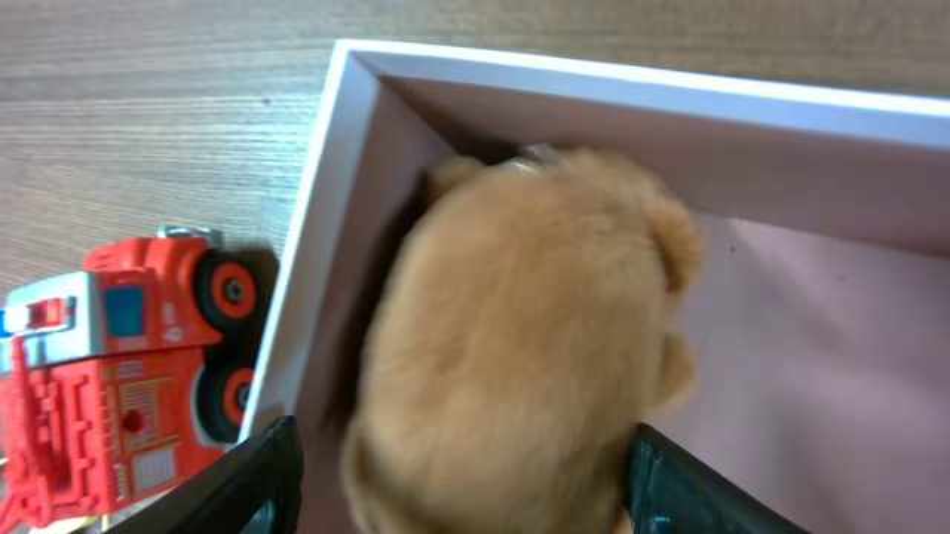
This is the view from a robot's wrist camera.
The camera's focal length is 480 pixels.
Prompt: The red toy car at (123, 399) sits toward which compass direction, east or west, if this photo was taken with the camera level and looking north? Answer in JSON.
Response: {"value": "west"}

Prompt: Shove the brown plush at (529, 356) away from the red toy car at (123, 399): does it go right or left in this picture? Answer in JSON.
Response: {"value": "right"}

